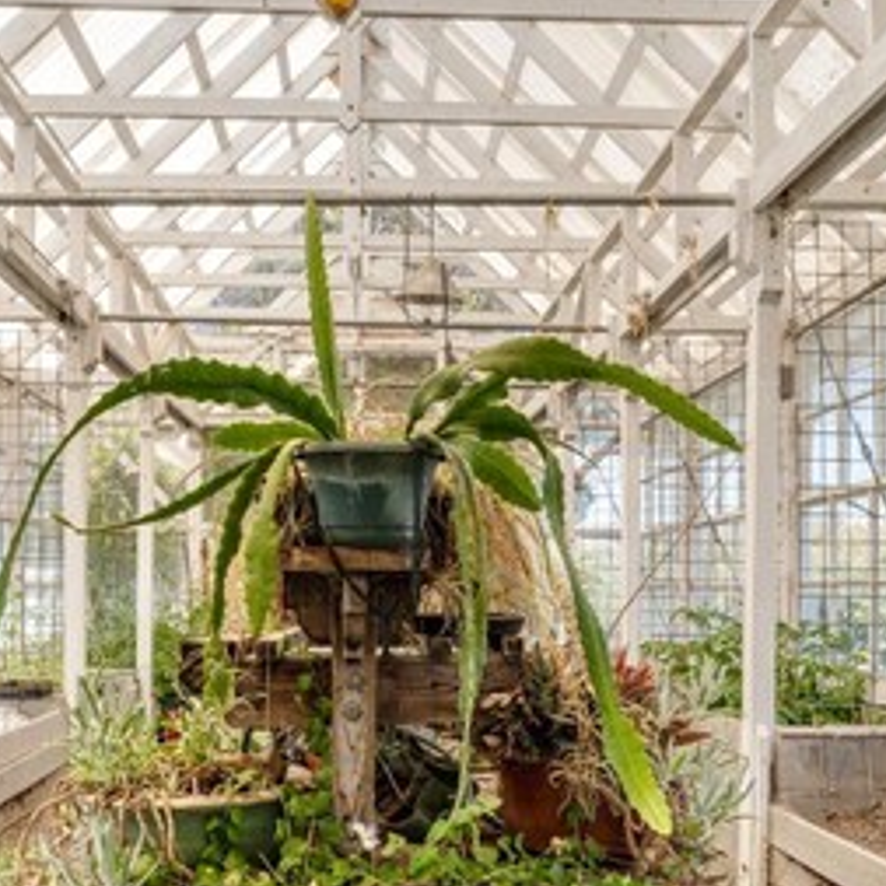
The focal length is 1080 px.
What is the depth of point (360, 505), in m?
1.371
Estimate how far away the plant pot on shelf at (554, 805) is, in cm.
164.3
